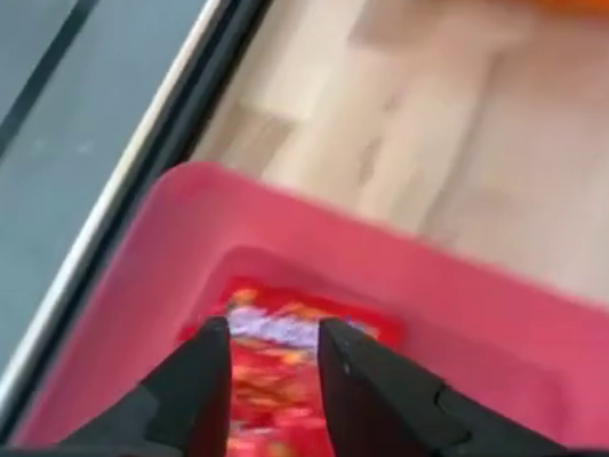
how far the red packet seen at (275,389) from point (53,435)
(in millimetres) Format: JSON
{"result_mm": 92}
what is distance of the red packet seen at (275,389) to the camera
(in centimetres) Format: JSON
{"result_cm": 20.9}
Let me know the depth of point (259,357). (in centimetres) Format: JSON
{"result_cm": 21.4}
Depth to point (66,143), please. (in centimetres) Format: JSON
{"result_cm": 137.7}
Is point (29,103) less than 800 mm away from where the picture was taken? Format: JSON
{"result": false}
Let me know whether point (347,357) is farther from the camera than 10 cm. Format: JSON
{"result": false}
